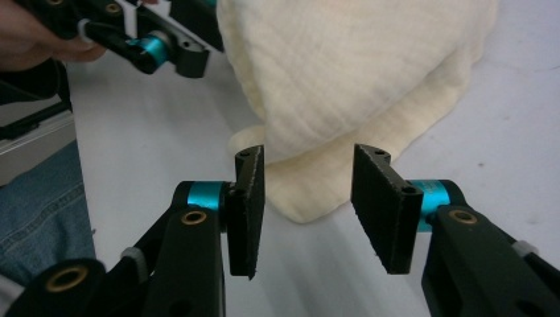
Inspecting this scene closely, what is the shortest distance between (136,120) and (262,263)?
14.4 centimetres

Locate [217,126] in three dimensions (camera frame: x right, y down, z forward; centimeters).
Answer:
(-4.2, -2.1, 19.2)

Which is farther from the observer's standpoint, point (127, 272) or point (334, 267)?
point (334, 267)

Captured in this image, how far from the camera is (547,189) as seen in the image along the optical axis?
0.132m

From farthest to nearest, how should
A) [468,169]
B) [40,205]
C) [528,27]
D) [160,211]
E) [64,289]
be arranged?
[40,205], [528,27], [160,211], [468,169], [64,289]

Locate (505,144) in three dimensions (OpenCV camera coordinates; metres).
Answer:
(0.117, -0.007, 0.148)

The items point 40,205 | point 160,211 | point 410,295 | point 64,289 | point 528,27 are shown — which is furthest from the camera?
point 40,205

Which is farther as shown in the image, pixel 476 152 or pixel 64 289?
pixel 476 152

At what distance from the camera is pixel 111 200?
0.177m

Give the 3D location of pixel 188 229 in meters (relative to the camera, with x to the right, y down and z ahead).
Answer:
(-0.020, 0.016, 0.064)

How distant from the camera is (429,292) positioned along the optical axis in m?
0.070

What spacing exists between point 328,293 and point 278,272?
2.4 centimetres

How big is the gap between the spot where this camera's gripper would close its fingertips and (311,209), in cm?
4.2

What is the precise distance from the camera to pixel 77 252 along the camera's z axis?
278 mm

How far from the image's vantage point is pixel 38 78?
21.7 centimetres

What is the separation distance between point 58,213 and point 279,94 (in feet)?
0.911

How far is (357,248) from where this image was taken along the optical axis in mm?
134

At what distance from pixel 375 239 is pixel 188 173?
0.410 feet

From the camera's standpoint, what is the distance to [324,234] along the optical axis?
0.140m

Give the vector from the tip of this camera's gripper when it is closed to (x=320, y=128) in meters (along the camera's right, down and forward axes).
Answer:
(0.011, -0.021, 0.028)

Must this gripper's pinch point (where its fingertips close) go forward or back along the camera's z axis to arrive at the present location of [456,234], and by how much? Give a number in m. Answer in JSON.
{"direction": "back", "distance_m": 0.052}

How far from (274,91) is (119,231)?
120mm

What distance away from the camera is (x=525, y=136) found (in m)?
0.148

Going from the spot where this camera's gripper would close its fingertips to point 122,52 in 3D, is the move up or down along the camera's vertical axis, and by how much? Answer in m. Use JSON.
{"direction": "up", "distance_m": 0.059}

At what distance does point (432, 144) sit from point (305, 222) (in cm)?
8.1

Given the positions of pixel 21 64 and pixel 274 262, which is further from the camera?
pixel 21 64

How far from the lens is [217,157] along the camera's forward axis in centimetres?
17.8
